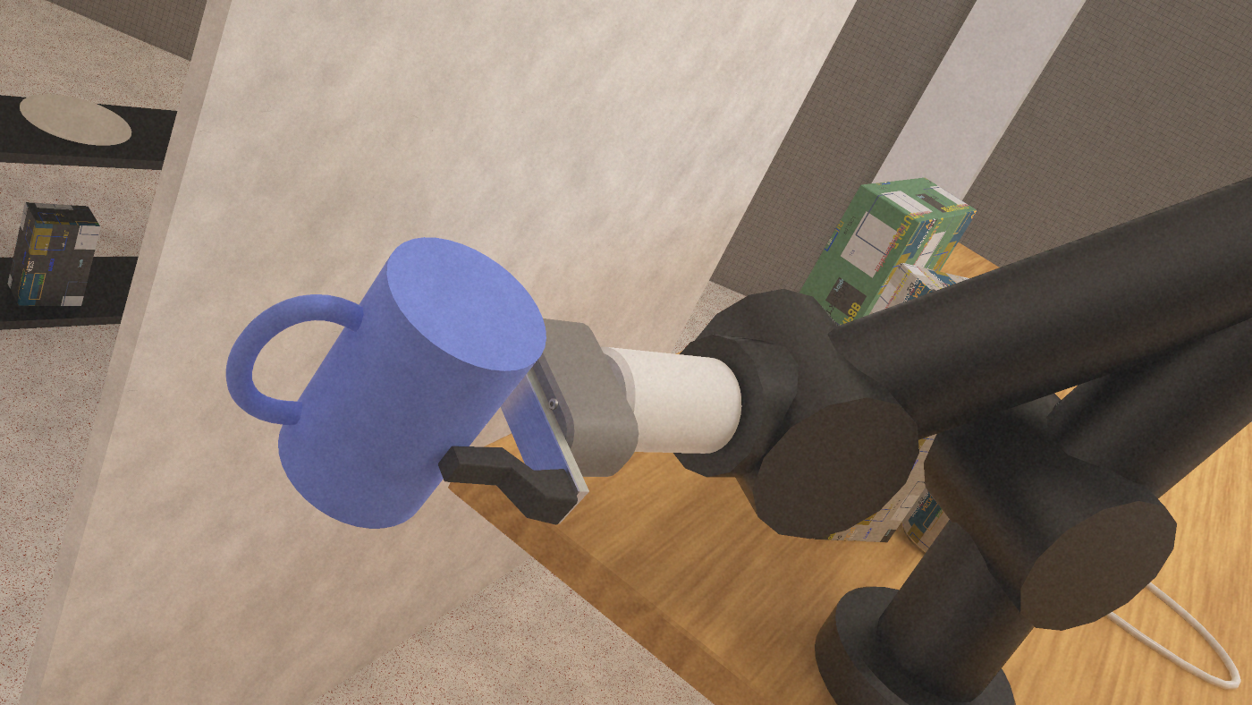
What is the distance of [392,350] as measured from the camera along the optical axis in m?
0.43

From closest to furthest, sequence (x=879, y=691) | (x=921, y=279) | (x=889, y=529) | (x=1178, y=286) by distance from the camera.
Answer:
(x=1178, y=286) → (x=879, y=691) → (x=921, y=279) → (x=889, y=529)

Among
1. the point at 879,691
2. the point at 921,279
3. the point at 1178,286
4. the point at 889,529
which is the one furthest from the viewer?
the point at 889,529

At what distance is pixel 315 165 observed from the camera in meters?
0.92

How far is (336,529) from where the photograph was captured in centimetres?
134.2

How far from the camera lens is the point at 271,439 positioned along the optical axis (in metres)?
1.11

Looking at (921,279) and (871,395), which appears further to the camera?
(921,279)

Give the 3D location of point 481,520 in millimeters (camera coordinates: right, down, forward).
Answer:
(-214, 248, 1730)

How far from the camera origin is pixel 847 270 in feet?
3.19

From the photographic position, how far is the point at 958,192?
315.0cm

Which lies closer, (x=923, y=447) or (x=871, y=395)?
(x=871, y=395)

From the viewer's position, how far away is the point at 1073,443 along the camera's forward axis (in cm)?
63.2

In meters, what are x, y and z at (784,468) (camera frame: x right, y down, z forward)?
(0.081, 0.059, 0.598)

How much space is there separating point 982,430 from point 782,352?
13.6cm

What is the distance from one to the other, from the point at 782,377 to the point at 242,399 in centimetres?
26.5

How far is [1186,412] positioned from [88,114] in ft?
6.15

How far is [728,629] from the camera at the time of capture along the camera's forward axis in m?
0.72

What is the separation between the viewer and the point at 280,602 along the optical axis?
4.375 ft

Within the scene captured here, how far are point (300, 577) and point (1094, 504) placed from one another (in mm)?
976

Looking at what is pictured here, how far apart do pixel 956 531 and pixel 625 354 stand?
0.25m

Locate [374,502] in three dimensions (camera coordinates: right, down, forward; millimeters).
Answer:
(-103, 61, 478)

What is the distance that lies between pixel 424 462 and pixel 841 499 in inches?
10.04
